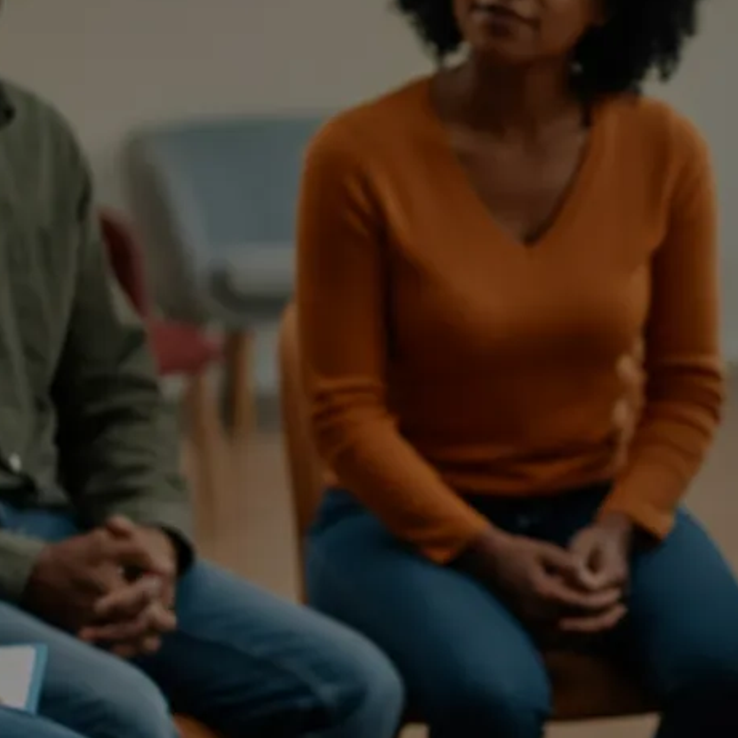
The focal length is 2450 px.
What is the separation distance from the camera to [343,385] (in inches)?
114

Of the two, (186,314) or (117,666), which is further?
(186,314)

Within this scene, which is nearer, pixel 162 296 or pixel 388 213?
pixel 388 213

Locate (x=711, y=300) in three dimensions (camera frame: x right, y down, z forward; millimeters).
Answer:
(428, -86, 3052)

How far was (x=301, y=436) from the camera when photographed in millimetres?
3041

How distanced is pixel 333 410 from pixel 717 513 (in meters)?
3.10

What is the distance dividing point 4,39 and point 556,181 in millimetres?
4702

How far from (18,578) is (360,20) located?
5108 mm

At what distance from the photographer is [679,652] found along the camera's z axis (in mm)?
2722

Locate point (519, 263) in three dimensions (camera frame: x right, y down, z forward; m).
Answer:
(0.18, -0.13, 2.91)

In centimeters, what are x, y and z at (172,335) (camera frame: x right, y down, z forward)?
(-44, -7, 551)

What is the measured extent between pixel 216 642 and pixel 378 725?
8.0 inches

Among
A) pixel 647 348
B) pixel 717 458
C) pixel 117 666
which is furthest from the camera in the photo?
pixel 717 458

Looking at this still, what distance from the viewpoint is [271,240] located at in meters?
7.17

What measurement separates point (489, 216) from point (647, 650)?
0.55 meters

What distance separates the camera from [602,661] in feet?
9.21

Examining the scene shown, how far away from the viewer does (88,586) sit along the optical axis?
268 centimetres

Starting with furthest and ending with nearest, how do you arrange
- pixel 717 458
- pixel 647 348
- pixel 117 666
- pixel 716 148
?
pixel 716 148 → pixel 717 458 → pixel 647 348 → pixel 117 666

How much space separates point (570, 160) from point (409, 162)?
8.5 inches

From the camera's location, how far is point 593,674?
2794 millimetres

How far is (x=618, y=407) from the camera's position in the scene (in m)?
3.00

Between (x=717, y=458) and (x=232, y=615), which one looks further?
(x=717, y=458)

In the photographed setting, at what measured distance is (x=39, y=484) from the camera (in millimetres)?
2839
